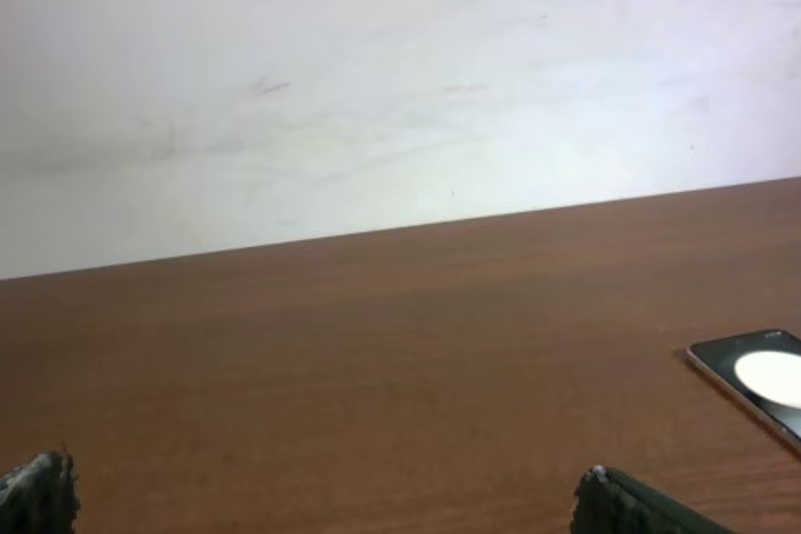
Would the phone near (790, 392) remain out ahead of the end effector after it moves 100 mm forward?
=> Yes.
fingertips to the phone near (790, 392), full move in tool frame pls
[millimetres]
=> Right by 273 mm / down by 119 mm / forward by 196 mm.
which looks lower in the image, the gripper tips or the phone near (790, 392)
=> The gripper tips.
